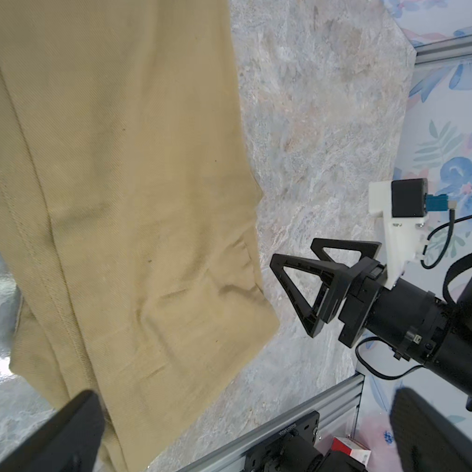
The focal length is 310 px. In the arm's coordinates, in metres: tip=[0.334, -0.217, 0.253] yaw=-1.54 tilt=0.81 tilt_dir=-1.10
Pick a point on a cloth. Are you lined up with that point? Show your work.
Cloth: pixel (96, 155)
Spot straight below the gripper: (55, 255)
Offset right in the picture ≈ 0.037 m
Offset up in the picture ≈ 0.077 m
Picture right, in the arm's axes = (cos(yaw), sin(yaw)) = (cos(-1.54), sin(-1.54)) = (0.031, -1.000)
Picture up, in the arm's axes = (-sin(yaw), cos(yaw)) = (1.000, 0.031)
Move = offset right * picture right + offset up * picture up = 0.037 * (0.031, -1.000) + 0.077 * (1.000, 0.031) = (0.078, -0.035) m
New position = tip + move = (0.334, -0.217) + (0.078, -0.035) = (0.412, -0.252) m
Length of the move = sqrt(0.078^2 + (-0.035)^2) = 0.085 m
Lined up (within 0.02 m)? 0.085 >= 0.02, so no
